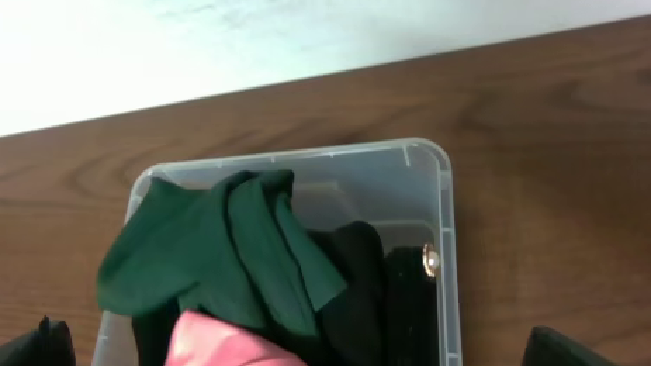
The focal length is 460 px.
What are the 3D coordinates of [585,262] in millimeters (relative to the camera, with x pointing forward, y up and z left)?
(402, -68, -223)

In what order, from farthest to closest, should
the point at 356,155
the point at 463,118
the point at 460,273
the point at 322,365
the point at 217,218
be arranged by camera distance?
the point at 463,118 > the point at 460,273 > the point at 356,155 > the point at 217,218 > the point at 322,365

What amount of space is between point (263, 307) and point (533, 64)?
0.386 metres

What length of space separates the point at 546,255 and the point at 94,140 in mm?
591

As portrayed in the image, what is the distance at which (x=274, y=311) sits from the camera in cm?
29.9

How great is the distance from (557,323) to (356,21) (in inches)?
13.63

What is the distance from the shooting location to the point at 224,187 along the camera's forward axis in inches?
13.68

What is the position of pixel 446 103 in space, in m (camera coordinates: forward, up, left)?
(0.506, 0.086, -0.130)

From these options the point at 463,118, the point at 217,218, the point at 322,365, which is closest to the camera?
the point at 322,365

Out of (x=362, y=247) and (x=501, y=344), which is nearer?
(x=362, y=247)

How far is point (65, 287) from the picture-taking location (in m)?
0.547

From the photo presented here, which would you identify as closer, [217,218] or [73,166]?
[217,218]

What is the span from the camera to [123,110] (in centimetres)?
64.6

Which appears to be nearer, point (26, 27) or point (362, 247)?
point (362, 247)

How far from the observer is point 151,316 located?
357 mm

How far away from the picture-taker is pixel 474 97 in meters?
0.499

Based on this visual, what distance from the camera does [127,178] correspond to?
0.594 meters

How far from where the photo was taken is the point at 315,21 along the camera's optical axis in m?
0.493

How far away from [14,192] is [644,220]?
775 mm

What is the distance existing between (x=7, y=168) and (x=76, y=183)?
156mm

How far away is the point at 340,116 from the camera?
0.539m

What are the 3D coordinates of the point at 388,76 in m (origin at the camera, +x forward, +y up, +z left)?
(0.542, 0.124, -0.073)

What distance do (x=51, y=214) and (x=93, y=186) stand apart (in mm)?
73
